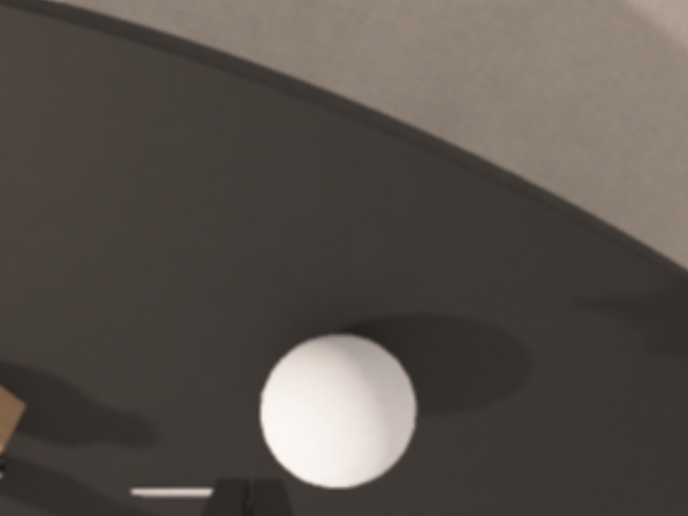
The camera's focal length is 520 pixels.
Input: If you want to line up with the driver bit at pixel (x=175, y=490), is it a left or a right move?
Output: Left.
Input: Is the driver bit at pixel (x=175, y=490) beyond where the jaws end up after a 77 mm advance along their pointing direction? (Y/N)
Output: Y.
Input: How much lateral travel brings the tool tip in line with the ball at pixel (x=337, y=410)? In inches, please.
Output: Right 1.1 in.
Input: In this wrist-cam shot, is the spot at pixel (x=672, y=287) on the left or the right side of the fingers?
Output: Right.
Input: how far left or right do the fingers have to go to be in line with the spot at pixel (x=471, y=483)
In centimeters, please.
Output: Right 13.0 cm.
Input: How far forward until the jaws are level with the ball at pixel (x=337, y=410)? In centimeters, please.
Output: 5.0 cm.
